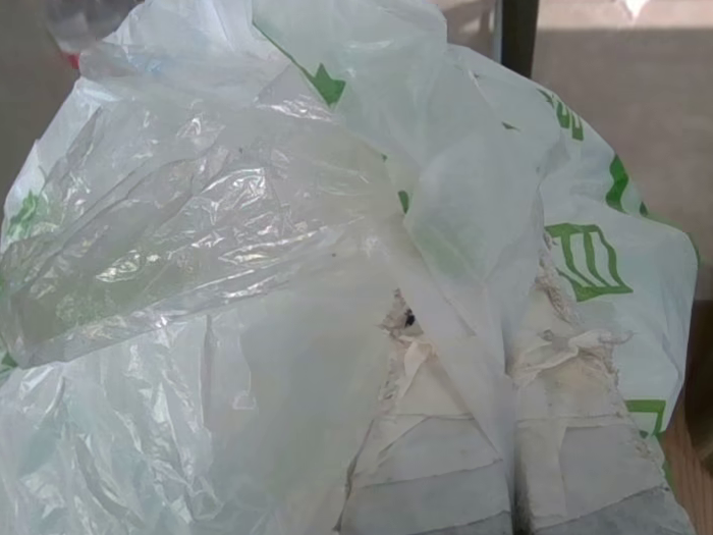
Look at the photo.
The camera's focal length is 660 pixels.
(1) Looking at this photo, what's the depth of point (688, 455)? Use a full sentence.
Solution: Point (688, 455) has a depth from the camera of 699 millimetres.
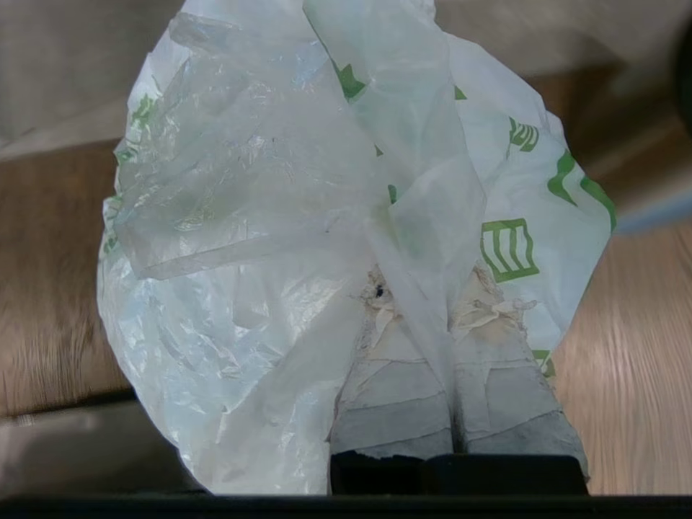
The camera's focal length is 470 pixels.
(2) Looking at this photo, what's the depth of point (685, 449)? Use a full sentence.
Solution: Point (685, 449) has a depth from the camera of 679 millimetres.
